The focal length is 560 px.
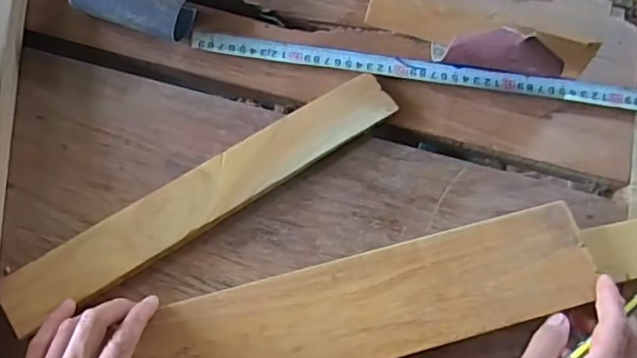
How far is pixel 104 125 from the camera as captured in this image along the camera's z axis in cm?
48.8

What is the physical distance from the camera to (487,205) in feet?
1.626

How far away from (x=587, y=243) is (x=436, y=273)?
12.9 cm

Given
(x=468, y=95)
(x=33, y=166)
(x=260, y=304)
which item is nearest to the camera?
(x=260, y=304)

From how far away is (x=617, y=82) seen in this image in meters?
0.567

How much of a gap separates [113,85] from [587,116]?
435 millimetres

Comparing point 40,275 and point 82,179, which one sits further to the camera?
point 82,179

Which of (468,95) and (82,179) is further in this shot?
(468,95)

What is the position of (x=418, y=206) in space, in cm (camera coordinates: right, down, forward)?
(8.5, 2.4, 48.8)

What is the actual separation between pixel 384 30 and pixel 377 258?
23.2 centimetres

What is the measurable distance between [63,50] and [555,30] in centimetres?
44.2

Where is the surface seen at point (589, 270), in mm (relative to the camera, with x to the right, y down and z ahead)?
(210, 73, 453)

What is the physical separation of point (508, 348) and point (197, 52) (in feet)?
1.217

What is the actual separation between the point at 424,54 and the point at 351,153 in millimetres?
124

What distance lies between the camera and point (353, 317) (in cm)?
41.8

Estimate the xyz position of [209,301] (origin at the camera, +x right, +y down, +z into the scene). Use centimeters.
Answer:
(-8.2, 9.2, 41.0)

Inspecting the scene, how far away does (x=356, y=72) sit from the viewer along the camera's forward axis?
530mm

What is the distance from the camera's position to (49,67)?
1.667 feet

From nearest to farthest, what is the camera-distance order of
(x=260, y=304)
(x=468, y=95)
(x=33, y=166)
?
(x=260, y=304) → (x=33, y=166) → (x=468, y=95)

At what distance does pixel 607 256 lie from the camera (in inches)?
18.34

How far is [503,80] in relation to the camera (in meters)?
0.539

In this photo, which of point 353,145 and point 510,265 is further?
point 353,145

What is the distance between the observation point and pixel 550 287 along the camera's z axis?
443 millimetres
